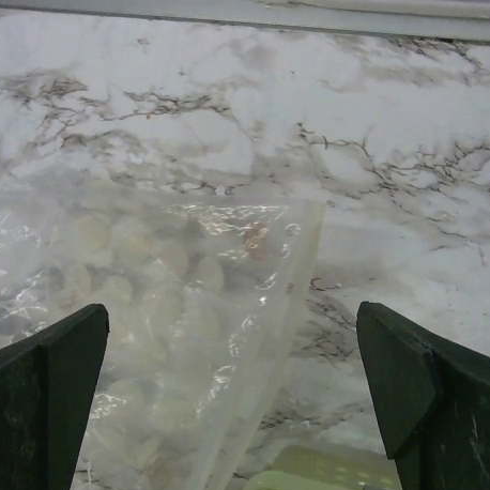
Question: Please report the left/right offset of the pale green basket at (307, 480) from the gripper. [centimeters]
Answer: Right 3.7 centimeters

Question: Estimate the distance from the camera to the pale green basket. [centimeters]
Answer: 23.1 centimeters

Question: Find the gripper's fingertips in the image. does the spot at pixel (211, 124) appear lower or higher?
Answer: Higher

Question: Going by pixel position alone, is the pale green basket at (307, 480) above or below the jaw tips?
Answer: Below

